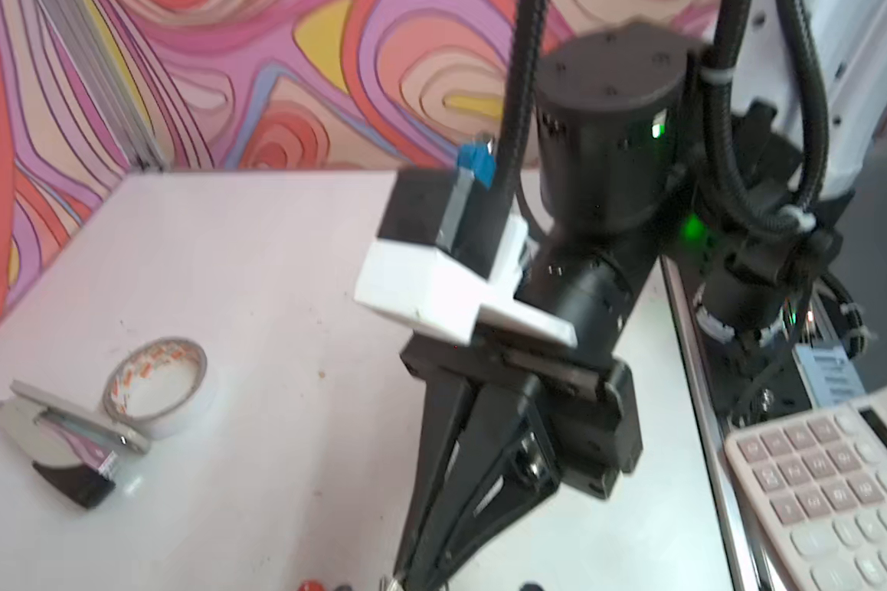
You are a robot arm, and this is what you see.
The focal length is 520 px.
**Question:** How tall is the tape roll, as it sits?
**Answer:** Approximately 0.9 inches.

